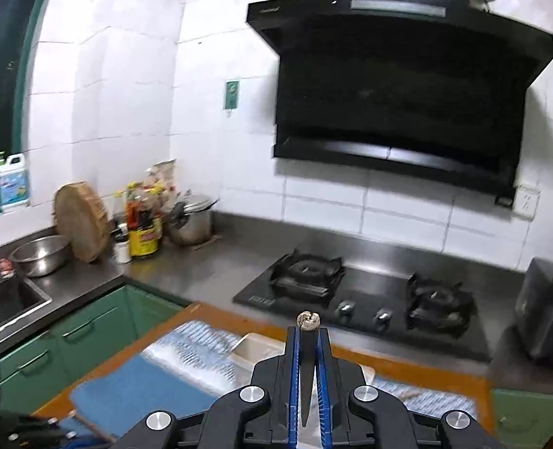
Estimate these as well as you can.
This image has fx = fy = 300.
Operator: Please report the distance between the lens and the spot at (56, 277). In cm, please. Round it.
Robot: approximately 88 centimetres
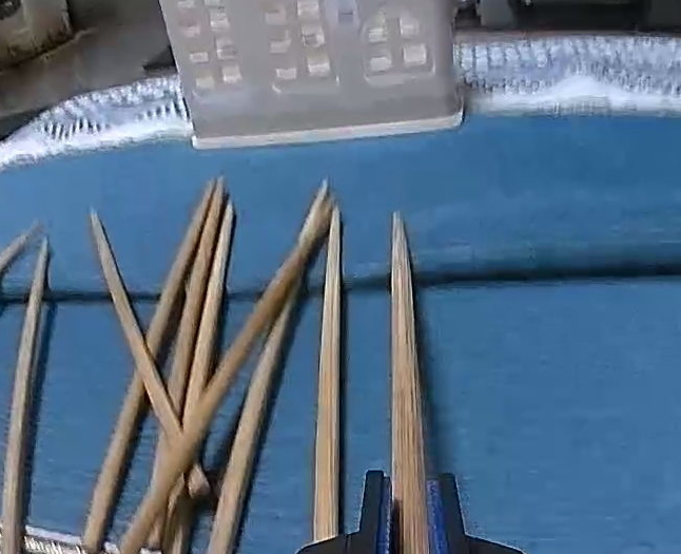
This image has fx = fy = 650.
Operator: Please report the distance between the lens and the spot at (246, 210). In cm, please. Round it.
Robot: approximately 36 centimetres
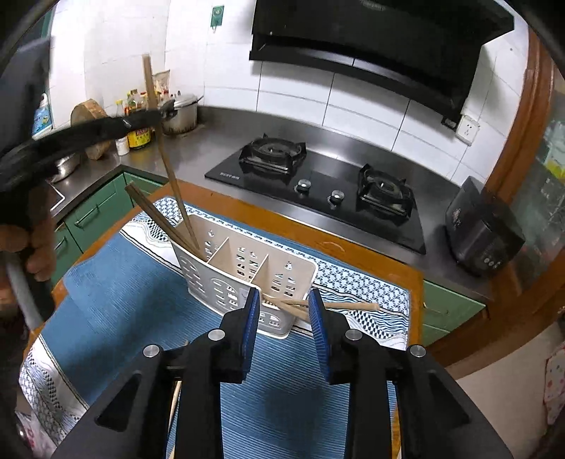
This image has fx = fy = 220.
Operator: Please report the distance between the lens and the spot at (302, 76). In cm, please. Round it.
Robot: approximately 73 centimetres
